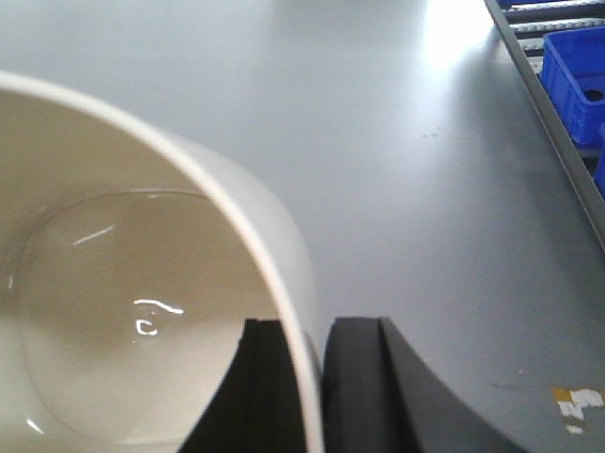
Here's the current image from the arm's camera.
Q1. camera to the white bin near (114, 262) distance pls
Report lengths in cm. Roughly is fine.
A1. 16

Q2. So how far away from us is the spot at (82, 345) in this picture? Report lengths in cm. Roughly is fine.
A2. 17

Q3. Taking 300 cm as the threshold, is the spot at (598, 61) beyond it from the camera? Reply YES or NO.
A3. NO.

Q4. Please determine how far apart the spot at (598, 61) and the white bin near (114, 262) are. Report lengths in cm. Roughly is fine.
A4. 180

